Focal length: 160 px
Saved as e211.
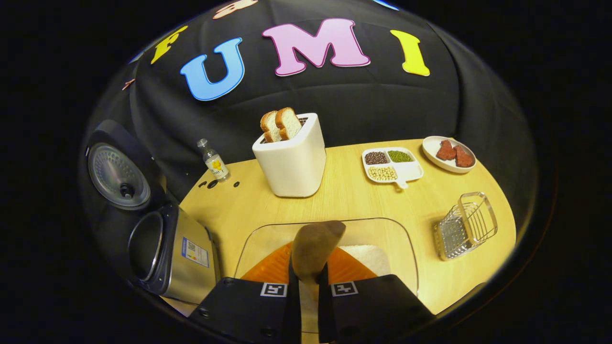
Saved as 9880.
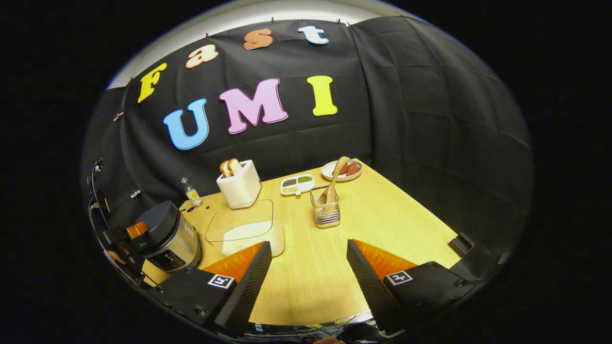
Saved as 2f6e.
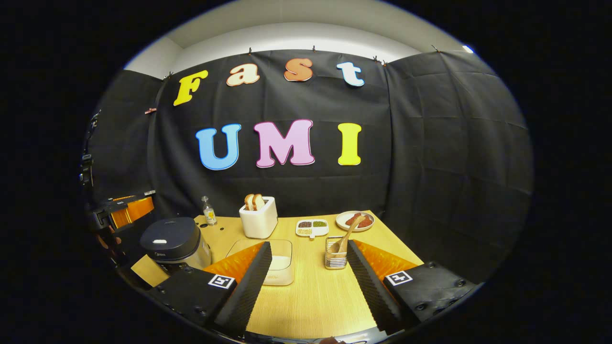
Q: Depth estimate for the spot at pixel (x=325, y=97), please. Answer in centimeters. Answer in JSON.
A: {"result_cm": 90.9}
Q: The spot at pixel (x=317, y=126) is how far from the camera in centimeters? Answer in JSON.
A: {"result_cm": 92.8}
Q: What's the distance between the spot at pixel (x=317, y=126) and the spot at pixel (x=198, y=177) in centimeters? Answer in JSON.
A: {"result_cm": 86.4}
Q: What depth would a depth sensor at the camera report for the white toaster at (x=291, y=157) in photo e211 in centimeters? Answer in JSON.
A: {"result_cm": 29.6}
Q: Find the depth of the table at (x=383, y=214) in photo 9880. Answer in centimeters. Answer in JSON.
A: {"result_cm": 42.5}
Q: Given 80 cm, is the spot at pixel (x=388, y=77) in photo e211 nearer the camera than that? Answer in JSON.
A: {"result": true}
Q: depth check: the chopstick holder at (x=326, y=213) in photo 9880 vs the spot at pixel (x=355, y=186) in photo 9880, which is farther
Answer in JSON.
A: {"result": "spot at pixel (x=355, y=186) in photo 9880"}
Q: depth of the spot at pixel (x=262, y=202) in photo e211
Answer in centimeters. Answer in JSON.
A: {"result_cm": 39.3}
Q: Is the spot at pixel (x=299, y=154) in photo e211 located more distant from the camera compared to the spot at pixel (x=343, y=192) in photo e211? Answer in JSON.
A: {"result": false}
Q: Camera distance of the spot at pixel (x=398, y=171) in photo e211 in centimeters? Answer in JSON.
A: {"result_cm": 35.1}
